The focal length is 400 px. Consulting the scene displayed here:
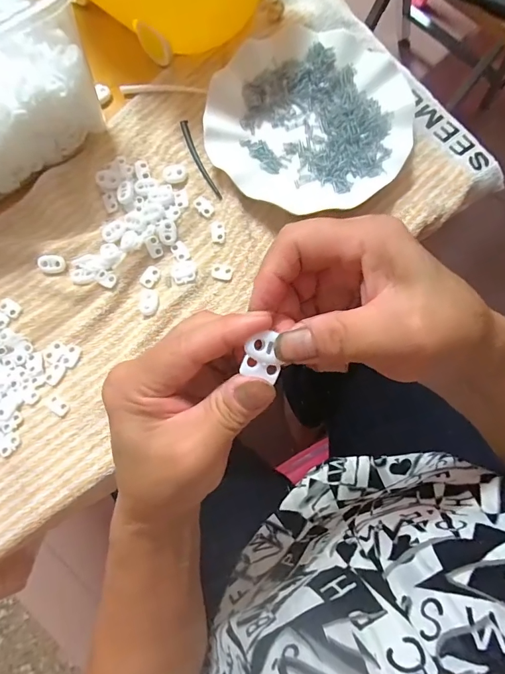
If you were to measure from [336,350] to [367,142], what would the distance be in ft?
0.917

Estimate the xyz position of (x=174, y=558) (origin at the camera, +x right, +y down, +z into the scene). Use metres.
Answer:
(-0.045, 0.127, 0.229)

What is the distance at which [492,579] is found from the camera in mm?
186

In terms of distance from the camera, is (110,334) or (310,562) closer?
(310,562)

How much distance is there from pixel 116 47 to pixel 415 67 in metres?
0.924

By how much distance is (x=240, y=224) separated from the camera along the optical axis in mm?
356

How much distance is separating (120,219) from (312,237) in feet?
0.790

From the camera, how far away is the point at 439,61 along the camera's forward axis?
971 mm

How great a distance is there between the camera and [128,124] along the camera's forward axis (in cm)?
38.3

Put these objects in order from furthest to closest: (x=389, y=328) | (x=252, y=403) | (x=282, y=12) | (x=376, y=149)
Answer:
(x=282, y=12) > (x=376, y=149) > (x=252, y=403) > (x=389, y=328)

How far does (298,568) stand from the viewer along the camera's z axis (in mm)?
294

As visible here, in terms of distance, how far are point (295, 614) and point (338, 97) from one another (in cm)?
42.0

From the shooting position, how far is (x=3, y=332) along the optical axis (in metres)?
0.342

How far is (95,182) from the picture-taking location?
369 millimetres

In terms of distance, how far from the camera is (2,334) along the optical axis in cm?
34.2

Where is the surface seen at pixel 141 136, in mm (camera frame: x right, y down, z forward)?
(-106, -191, 381)

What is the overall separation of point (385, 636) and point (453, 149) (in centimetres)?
39.6

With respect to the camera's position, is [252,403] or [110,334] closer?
[252,403]

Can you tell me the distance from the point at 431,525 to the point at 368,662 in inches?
3.14

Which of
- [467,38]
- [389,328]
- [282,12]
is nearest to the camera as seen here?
[389,328]

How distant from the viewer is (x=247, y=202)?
1.179ft

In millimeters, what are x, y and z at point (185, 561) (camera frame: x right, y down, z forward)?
(-39, 132, 234)

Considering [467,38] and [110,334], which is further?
[467,38]
